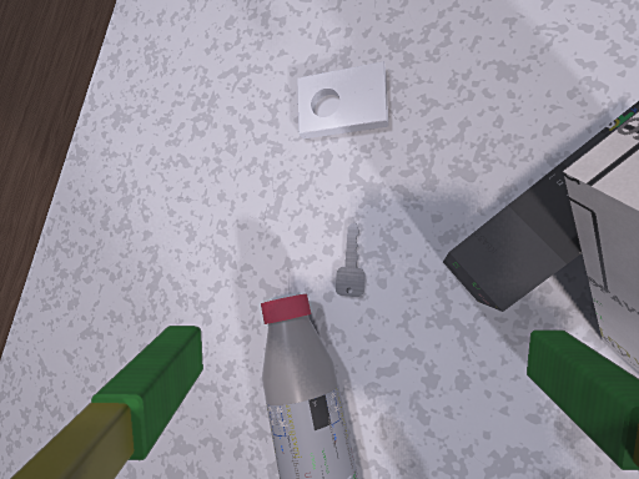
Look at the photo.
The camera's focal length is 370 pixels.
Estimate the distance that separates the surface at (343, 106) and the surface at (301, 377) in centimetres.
17 centimetres
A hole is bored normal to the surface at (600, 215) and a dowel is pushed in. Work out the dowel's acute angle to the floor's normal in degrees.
90°
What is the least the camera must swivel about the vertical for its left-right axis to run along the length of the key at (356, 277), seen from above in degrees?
85°
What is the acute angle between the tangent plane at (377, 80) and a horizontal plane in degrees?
2°
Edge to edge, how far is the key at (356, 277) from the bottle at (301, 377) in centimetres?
2 centimetres
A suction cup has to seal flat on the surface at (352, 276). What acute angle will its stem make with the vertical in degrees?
0°
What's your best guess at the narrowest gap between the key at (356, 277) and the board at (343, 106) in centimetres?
6 centimetres
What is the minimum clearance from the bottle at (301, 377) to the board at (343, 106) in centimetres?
11 centimetres
